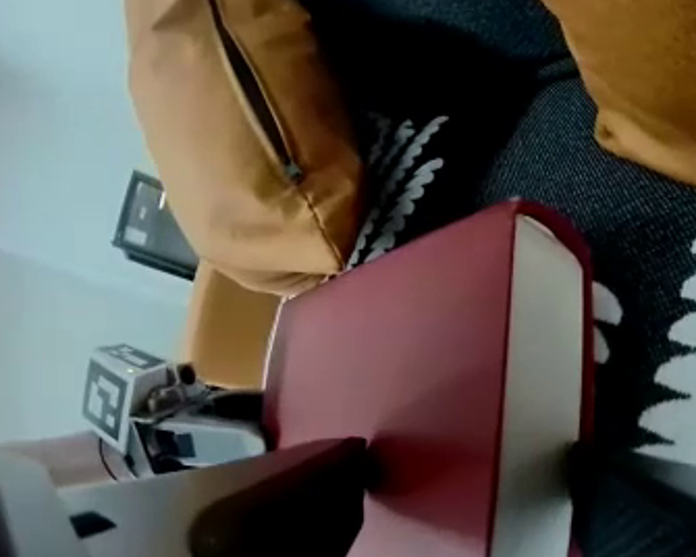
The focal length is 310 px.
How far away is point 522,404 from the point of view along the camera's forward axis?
64 mm

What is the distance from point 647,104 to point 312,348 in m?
0.163

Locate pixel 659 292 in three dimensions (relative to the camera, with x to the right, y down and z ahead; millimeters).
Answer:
(114, 4, 78)

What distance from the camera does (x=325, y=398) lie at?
0.121 meters

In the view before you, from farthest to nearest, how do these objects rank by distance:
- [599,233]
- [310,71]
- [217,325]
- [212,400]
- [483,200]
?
[217,325], [212,400], [310,71], [483,200], [599,233]

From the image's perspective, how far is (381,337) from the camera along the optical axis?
4.11 inches

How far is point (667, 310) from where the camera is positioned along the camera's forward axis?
0.073 m

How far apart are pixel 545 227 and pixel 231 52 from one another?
0.245m

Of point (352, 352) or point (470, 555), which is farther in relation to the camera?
point (352, 352)

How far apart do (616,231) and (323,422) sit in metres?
0.150

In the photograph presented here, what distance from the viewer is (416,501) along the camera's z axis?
7.5 cm

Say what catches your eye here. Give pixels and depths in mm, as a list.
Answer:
- book (433, 431): 77 mm

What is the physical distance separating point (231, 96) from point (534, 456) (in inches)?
9.92

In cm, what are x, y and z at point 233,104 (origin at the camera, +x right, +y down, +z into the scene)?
(-8.1, -11.1, 20.5)

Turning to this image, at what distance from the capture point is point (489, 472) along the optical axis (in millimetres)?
60

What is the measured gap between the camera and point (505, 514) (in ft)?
0.184

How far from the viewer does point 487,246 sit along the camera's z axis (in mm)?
79

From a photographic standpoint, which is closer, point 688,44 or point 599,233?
point 688,44
